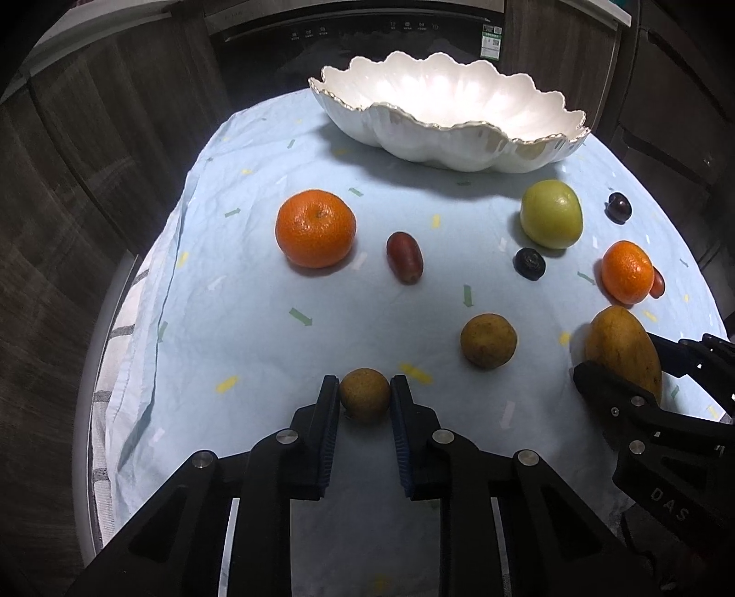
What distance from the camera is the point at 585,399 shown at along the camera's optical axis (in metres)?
0.114

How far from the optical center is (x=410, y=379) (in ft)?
0.433

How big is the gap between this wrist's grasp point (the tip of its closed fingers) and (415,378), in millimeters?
25

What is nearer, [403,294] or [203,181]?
[403,294]

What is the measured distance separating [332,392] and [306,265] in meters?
0.080

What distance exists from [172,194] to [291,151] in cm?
28.3

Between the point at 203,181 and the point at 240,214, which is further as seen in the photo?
the point at 203,181

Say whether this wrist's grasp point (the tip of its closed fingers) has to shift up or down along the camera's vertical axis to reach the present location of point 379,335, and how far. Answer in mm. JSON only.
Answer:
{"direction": "up", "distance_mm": 23}

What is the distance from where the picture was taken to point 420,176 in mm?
211

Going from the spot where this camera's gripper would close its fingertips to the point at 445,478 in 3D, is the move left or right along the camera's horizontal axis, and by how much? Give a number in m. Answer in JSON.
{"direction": "right", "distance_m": 0.021}

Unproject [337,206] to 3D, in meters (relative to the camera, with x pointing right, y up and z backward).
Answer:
(-0.015, 0.060, -0.151)

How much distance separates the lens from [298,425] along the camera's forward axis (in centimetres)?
8.4

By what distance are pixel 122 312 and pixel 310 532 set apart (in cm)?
21.1

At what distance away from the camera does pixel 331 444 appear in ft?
0.285

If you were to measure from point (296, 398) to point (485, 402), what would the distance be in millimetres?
92

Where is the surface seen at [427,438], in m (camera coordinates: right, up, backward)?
(0.019, -0.037, -0.076)

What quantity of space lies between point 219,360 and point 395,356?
97mm

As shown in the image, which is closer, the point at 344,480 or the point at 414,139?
the point at 344,480

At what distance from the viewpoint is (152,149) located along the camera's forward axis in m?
0.292

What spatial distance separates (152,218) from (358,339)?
0.400 m

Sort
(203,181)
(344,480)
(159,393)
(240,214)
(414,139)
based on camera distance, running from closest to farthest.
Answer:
(344,480)
(159,393)
(414,139)
(240,214)
(203,181)

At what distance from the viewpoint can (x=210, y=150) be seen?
0.259 metres

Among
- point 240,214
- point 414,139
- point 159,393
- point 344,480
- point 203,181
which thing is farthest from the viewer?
point 203,181

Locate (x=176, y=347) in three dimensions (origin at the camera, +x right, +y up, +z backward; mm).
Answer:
(-117, -21, -147)

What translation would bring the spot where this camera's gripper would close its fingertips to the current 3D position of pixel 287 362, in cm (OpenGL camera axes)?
(-3.9, 0.9, -1.0)

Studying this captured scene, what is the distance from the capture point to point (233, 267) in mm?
174

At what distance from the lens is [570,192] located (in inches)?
5.36
